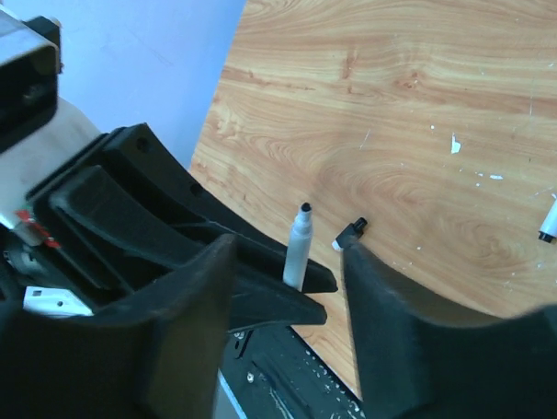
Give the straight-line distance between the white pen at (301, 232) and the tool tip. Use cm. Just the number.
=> 1.5
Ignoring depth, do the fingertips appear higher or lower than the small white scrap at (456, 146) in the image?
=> lower
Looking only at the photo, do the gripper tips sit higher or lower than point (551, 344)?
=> higher
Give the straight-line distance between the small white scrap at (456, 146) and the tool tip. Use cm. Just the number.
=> 20.0
